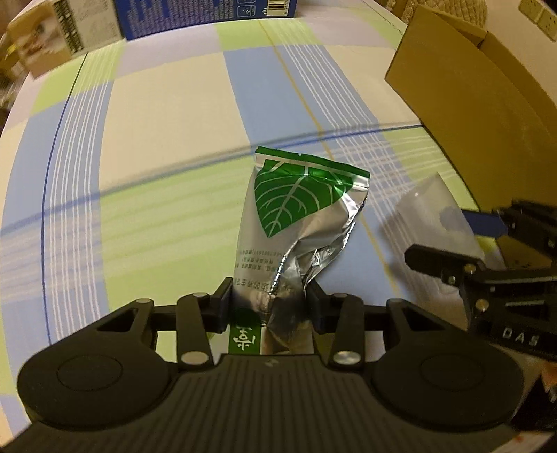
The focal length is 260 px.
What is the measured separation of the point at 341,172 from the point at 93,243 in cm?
19.8

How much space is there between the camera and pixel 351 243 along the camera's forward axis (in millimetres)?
201

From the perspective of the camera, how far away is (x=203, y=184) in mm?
208

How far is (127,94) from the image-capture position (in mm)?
241

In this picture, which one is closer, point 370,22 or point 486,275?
point 486,275

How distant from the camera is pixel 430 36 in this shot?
7.51 inches

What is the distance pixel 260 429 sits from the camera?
0.038 metres

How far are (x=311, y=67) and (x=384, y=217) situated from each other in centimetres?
20.8

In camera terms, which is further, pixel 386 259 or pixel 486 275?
pixel 386 259

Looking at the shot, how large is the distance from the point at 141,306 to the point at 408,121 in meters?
0.319

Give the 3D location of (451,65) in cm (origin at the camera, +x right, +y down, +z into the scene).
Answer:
(18.8, -16.3, 18.6)

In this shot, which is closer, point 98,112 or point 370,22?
point 98,112

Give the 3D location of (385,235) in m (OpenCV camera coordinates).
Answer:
(0.097, 0.012, 0.207)

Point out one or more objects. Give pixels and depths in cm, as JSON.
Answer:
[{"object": "crumpled silver foil pouch", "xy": [296, 215], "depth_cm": 13.7}, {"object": "cup", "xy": [431, 215], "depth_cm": 14.7}]

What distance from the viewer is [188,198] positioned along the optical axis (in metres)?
0.202

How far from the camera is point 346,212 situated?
0.143 meters

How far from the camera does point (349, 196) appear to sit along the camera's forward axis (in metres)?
0.145

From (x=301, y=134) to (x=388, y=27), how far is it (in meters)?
0.403
